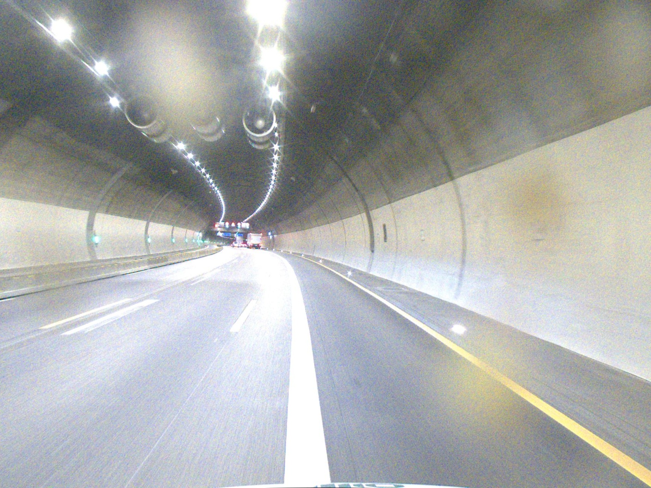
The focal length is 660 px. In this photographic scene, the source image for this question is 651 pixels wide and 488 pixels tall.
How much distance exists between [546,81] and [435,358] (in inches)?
166

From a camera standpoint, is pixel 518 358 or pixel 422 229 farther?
pixel 422 229

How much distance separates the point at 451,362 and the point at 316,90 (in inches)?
650

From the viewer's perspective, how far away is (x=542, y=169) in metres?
11.1

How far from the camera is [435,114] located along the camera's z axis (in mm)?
15262

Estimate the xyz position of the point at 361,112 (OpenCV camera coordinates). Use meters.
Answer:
(1.15, -4.05, 21.30)

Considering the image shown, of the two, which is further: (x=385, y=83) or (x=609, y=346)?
(x=385, y=83)

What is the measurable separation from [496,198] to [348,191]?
22923mm

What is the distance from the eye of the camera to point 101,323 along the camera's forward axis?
1218cm

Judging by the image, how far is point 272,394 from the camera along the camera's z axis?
657 cm

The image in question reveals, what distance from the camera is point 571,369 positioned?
7743mm

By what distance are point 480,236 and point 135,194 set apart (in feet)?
130

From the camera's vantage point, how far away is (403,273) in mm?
24250

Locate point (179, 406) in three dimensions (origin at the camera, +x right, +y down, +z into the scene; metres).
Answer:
(-1.38, 1.46, 6.21)

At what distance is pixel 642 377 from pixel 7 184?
27184 mm

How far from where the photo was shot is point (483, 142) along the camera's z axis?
13.3 metres

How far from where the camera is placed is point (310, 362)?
329 inches

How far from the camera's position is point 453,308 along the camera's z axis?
14641 millimetres

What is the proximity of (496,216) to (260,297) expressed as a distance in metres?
6.96

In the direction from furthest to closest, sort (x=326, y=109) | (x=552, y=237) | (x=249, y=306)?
(x=326, y=109) → (x=249, y=306) → (x=552, y=237)

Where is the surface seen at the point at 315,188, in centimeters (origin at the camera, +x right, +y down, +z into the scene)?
(-73, -404, 5013)

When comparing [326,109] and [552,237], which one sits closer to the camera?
[552,237]

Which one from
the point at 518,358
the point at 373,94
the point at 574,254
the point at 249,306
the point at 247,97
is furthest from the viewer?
the point at 247,97
